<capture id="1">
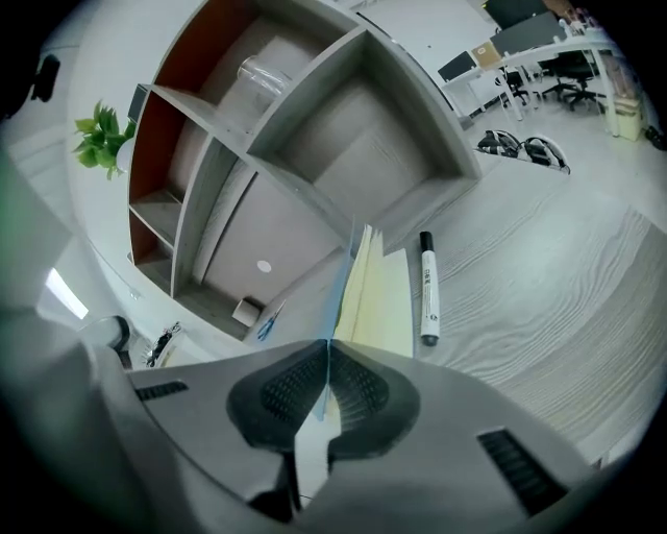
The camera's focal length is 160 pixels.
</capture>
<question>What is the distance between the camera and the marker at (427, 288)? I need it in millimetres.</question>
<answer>150 mm</answer>
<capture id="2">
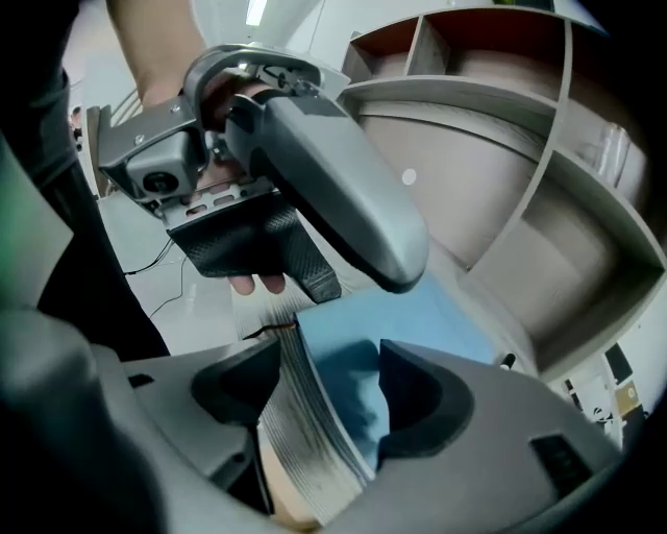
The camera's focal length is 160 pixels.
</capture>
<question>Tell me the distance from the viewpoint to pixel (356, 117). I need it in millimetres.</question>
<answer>475 mm</answer>
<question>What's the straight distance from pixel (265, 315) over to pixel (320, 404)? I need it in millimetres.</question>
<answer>86 mm</answer>
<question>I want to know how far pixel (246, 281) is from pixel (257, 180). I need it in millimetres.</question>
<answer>82 mm</answer>
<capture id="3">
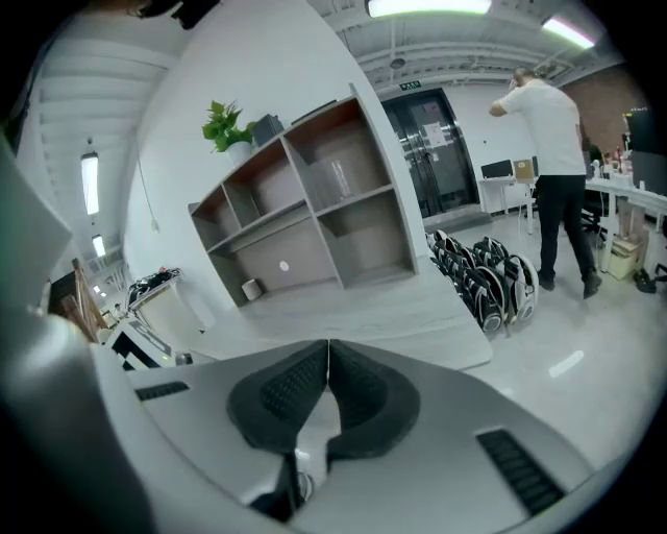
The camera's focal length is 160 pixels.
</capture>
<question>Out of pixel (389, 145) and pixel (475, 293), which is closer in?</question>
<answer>pixel (389, 145)</answer>
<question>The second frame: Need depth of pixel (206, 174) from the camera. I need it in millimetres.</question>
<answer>95 mm</answer>
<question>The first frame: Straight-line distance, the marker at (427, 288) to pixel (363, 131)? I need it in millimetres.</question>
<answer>313 mm</answer>
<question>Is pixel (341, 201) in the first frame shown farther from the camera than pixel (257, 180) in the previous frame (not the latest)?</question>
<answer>yes</answer>
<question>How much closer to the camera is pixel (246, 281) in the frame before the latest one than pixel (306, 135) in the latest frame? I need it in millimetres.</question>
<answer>330 mm</answer>
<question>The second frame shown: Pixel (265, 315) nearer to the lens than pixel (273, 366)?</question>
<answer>no</answer>
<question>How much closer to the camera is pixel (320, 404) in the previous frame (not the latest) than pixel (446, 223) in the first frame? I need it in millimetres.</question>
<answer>101 mm</answer>
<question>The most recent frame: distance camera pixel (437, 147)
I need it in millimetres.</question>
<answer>2304 mm</answer>
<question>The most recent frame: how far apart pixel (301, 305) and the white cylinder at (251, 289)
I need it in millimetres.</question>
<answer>393 mm</answer>
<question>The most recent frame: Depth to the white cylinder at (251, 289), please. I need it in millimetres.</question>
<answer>789 mm</answer>
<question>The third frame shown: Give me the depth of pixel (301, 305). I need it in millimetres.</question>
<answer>563 mm</answer>
